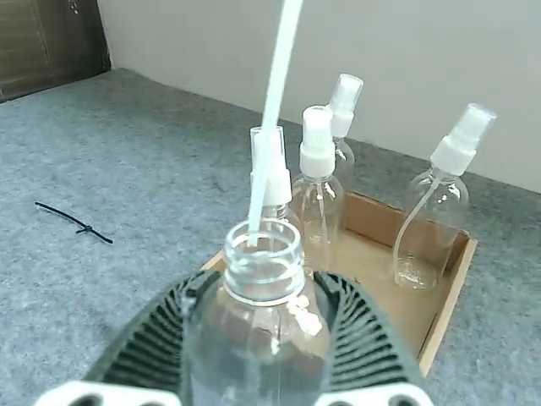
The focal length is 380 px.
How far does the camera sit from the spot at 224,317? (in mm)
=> 102 millimetres.
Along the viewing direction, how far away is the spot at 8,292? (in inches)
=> 11.6 inches.
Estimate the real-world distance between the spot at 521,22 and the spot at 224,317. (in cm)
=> 39.9 centimetres.
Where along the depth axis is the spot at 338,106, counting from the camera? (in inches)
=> 10.6 inches.
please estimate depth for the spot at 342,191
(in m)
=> 0.262 metres.
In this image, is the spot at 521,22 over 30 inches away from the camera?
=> No.
